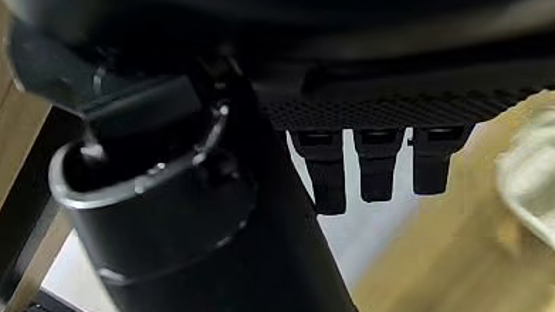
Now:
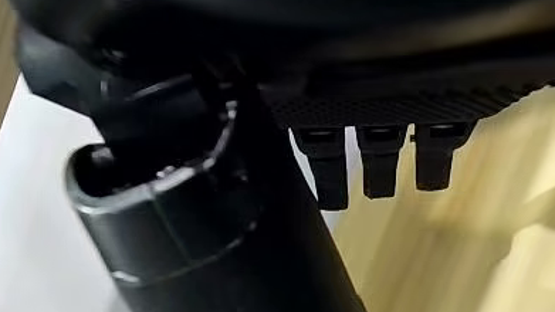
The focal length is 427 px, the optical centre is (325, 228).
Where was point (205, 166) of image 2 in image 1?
on the gripper
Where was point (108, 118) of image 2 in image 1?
on the gripper
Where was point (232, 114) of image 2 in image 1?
on the gripper
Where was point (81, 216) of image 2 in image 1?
on the gripper
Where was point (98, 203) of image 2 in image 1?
on the gripper
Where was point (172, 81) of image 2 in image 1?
on the gripper
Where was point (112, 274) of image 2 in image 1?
on the gripper
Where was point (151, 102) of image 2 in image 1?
on the gripper
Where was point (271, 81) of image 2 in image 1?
on the gripper
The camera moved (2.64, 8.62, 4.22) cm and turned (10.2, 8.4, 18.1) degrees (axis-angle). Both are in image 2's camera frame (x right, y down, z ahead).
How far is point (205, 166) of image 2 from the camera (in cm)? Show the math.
In image 1: it moves with the camera, so can't triangulate
Depth by eye ≈ 5.1 cm
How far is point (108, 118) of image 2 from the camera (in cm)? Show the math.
In image 1: it moves with the camera, so can't triangulate
Depth by eye ≈ 5.4 cm
